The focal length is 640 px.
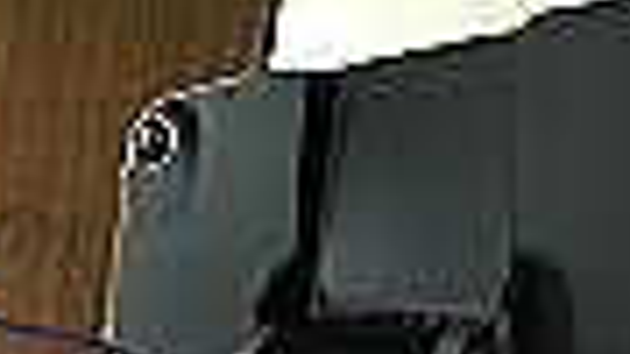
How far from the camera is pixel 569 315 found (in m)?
0.403

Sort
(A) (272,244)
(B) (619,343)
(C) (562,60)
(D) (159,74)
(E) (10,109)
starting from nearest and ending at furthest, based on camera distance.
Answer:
(B) (619,343) → (C) (562,60) → (A) (272,244) → (D) (159,74) → (E) (10,109)

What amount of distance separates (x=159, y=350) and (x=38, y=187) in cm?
77.3

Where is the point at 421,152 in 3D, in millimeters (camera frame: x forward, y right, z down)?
(546, 92, -21)

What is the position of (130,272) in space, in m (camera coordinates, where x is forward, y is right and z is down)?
(0.636, -0.177, 0.094)

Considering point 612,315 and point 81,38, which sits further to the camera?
point 81,38

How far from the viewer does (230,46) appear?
1.046 metres

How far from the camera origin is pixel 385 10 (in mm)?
890

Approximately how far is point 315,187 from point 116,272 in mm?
181

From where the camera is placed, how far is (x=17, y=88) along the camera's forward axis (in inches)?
52.95

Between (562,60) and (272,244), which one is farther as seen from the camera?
(272,244)

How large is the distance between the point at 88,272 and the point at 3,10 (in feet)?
2.023

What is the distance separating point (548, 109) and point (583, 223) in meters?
0.087

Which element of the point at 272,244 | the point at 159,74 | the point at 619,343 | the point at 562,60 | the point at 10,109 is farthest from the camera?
the point at 10,109

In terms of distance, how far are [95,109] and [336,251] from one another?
79.3 cm

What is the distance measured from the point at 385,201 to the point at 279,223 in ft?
0.317

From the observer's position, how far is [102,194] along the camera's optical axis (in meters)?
1.165

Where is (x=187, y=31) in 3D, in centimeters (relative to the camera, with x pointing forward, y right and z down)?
(110.7, -21.0, -24.2)

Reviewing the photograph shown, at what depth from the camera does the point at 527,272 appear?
16.60 inches

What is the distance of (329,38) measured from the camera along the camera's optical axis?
3.075 feet

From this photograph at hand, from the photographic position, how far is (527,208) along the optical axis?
1.435 ft

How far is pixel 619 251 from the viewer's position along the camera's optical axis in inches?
15.80

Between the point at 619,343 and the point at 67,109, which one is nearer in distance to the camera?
the point at 619,343
